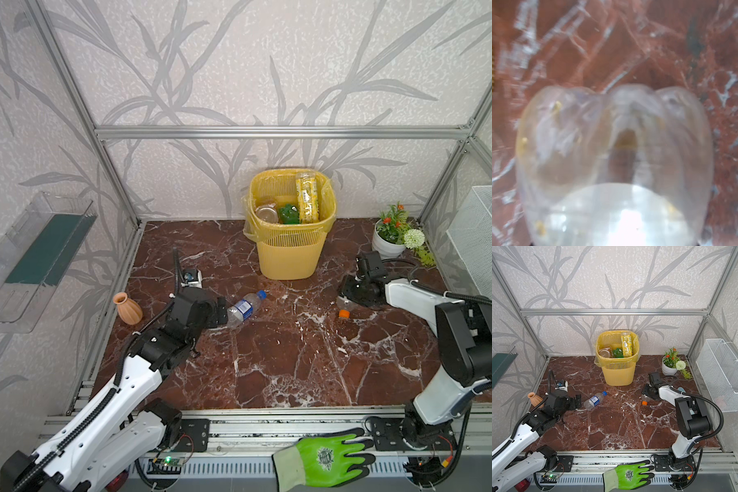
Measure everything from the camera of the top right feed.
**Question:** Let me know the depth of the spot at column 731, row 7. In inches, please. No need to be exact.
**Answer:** 4 in

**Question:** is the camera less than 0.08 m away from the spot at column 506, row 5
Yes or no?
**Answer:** no

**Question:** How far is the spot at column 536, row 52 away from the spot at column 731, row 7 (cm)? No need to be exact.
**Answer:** 12 cm

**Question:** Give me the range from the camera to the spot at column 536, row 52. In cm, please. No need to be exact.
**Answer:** 14 cm

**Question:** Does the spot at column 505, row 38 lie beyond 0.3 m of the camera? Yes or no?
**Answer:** no

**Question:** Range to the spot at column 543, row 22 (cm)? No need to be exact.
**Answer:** 14 cm

